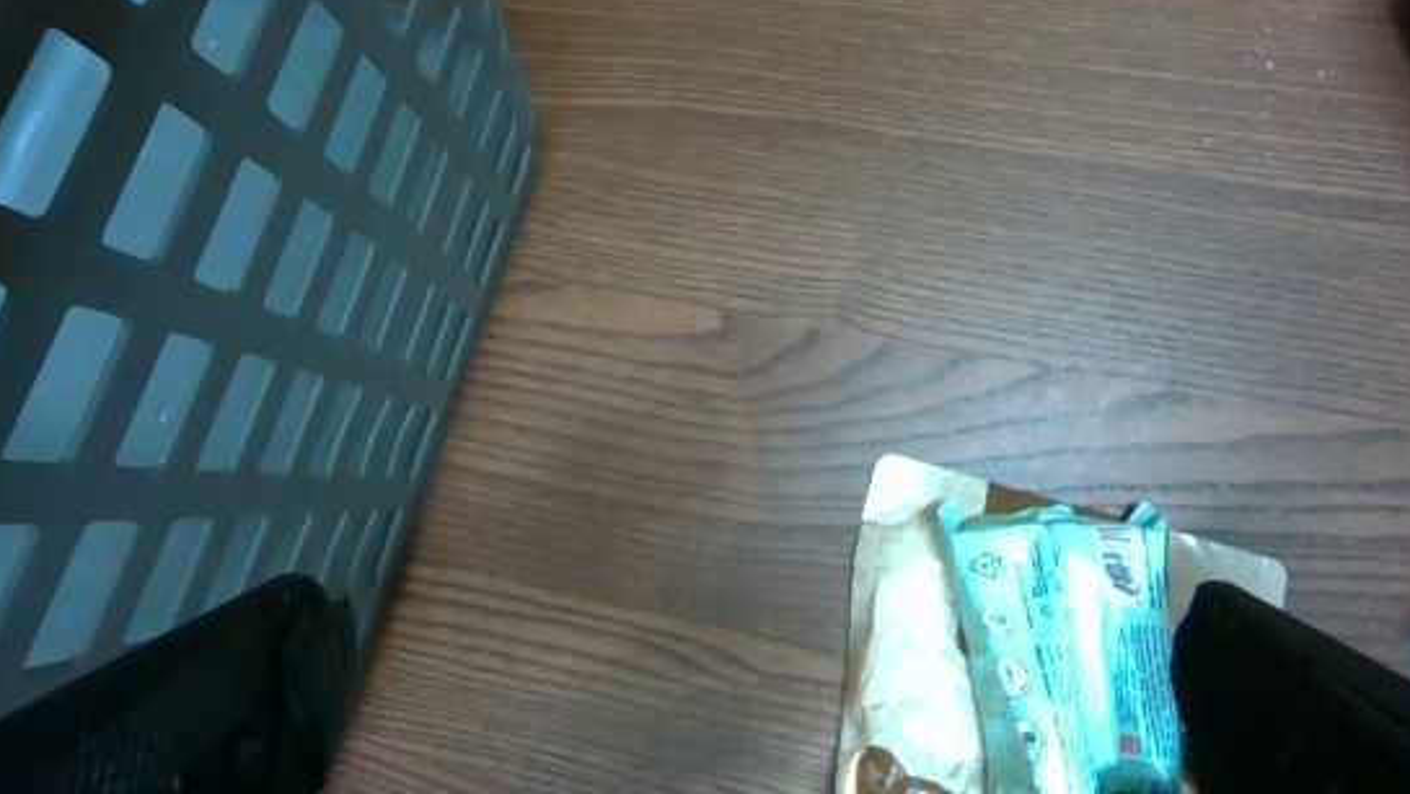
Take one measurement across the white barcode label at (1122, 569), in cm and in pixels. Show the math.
True span ≈ 2.4 cm
Edge pixels: (1117, 526), (1126, 598)
Apparent span = sqrt((1126 - 1117)^2 + (598 - 526)^2) = 73 px
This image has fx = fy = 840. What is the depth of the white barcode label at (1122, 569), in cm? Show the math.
Depth = focal length * true span / apparent span = 840 * 2.4 / 73 = 27.6 cm
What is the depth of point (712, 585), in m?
0.327
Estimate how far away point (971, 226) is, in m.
0.350
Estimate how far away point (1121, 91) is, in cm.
35.8
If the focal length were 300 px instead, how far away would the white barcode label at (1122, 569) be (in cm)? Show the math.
Depth = focal length * true span / apparent span = 300 * 2.4 / 73 = 9.9 cm
